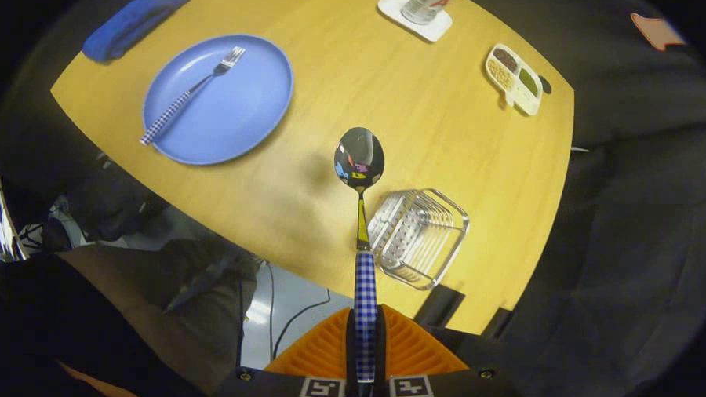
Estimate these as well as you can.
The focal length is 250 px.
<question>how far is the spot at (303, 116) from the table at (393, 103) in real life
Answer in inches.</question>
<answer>About 4.9 inches.</answer>
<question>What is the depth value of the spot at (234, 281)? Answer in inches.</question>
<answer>About 22.2 inches.</answer>
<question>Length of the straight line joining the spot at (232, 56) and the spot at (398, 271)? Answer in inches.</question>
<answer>About 16.2 inches.</answer>
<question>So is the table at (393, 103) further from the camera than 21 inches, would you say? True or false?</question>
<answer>False.</answer>
